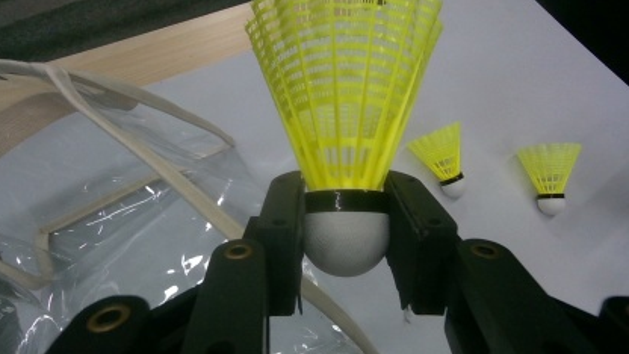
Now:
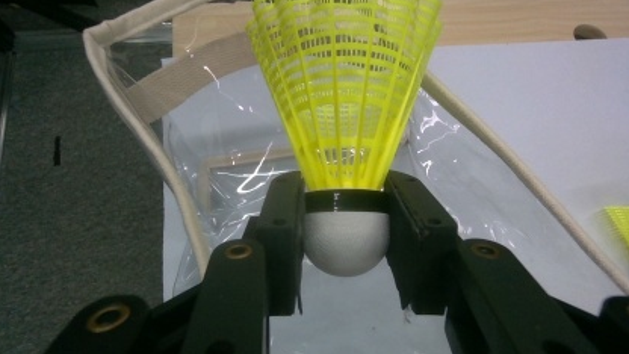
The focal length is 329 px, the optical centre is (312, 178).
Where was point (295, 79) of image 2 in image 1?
moved
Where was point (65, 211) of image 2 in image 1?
out of view
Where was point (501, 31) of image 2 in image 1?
hidden
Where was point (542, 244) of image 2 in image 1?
hidden
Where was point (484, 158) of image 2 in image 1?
hidden
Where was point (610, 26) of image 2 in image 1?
out of view
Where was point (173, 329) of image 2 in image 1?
on the gripper
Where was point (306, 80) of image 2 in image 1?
moved
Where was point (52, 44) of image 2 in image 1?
out of view
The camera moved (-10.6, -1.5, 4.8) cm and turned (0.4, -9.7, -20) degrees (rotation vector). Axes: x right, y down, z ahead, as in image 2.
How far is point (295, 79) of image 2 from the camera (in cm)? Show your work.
In image 1: it moved, so can't triangulate
Depth: about 9.1 cm
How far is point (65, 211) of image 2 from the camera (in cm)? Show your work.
In image 1: out of view, so can't triangulate
Depth: about 93.5 cm
